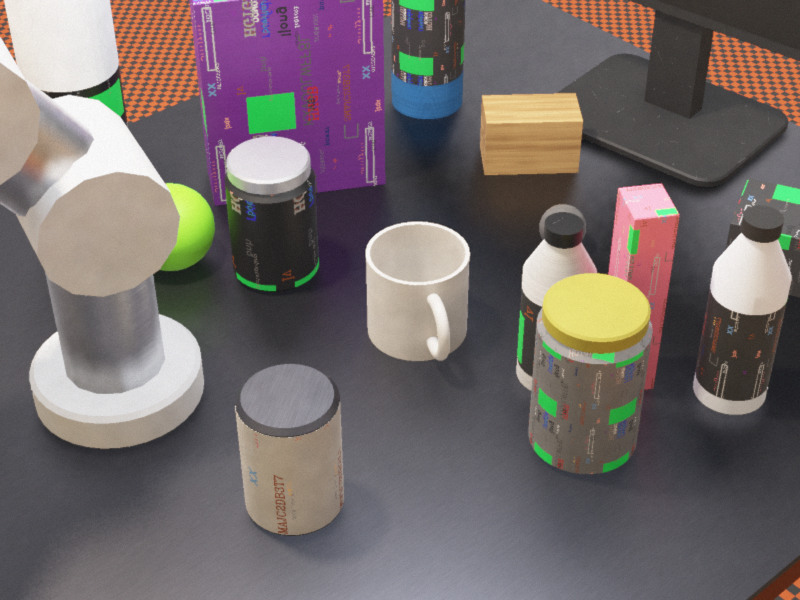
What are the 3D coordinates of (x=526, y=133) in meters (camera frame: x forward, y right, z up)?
(1.368, 0.123, 0.162)

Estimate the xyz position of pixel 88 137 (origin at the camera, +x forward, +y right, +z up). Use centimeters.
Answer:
(98.8, -21.9, 11.4)

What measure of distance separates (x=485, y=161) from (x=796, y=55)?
31.0 cm

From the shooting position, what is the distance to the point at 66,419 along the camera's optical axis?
1.09 m

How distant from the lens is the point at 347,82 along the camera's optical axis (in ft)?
4.28

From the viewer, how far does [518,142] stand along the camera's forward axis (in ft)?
4.51

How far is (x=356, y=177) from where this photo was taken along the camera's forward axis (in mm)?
1372

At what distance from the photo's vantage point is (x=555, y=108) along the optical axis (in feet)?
4.53

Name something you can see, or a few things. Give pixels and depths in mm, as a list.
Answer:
- monitor (677, 93): 1452 mm
- jar (589, 373): 1008 mm

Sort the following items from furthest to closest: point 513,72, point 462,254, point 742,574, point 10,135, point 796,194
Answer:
point 513,72 > point 796,194 > point 462,254 > point 742,574 > point 10,135

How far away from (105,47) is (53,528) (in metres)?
0.43

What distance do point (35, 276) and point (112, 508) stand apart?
0.30 m

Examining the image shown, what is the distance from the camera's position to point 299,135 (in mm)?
1328

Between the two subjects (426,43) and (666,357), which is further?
(426,43)

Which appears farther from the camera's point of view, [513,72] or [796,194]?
[513,72]

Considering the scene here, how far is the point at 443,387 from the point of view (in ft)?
3.80

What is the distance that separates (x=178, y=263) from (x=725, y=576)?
0.55m

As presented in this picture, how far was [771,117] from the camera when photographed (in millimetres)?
1460
